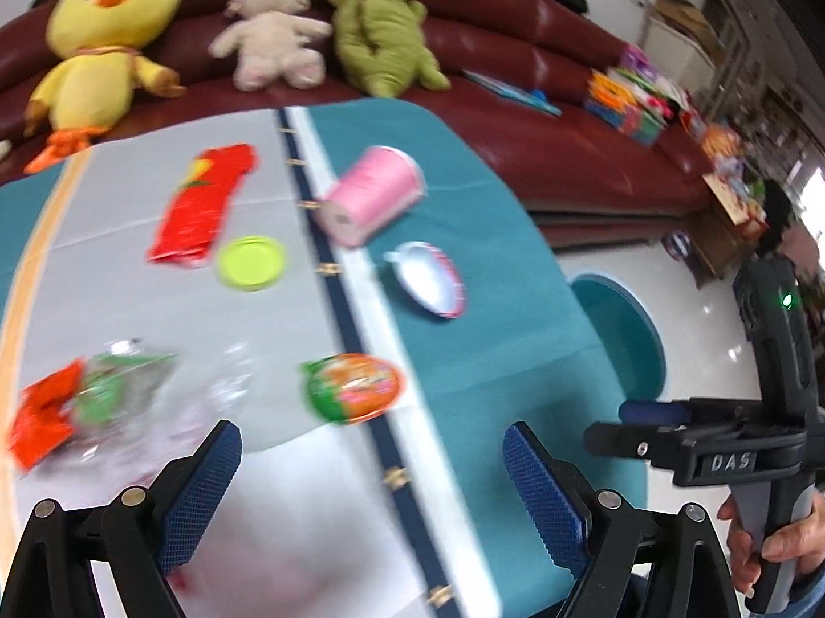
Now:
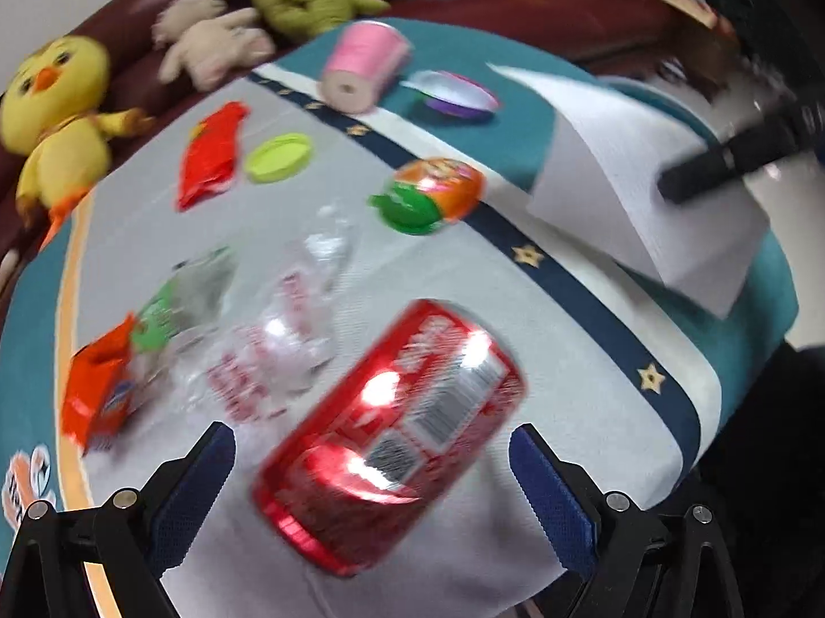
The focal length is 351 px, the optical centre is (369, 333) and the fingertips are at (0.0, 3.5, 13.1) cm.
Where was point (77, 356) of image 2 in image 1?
[29, 393]
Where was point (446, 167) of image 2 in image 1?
[373, 375]
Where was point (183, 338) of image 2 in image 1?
[116, 429]
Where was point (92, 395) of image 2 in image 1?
[38, 444]
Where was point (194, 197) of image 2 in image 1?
[164, 258]
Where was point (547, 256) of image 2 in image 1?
[414, 482]
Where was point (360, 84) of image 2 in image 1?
[353, 226]
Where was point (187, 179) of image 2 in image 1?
[165, 237]
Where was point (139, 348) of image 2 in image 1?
[82, 415]
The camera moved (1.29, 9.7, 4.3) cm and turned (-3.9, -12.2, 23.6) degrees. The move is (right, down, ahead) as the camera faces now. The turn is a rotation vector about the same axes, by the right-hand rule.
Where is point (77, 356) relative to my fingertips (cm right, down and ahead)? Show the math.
Same point in image 1: (29, 393)
Lens distortion: too large to triangulate
Depth ≈ 15.1 cm
Right of the camera ≈ -16.9 cm
Down from the camera ≈ 1.4 cm
From the fingertips = (right, down, depth) - fingertips = (-16.9, 1.4, 15.1) - (0.0, 3.5, 13.1) = (-16.9, -2.1, 2.0) cm
Would closing now pinch that exact spot? no
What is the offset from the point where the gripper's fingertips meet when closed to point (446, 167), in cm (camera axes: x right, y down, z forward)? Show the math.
Same point in image 1: (373, 375)
Lens distortion: too large to triangulate
Depth ≈ 18.0 cm
Right of the camera ≈ 4.4 cm
Down from the camera ≈ -9.4 cm
From the fingertips = (right, down, depth) - fingertips = (4.4, -9.4, 18.0) - (0.0, 3.5, 13.1) = (4.4, -12.9, 4.9) cm
Would closing now pinch that exact spot? no
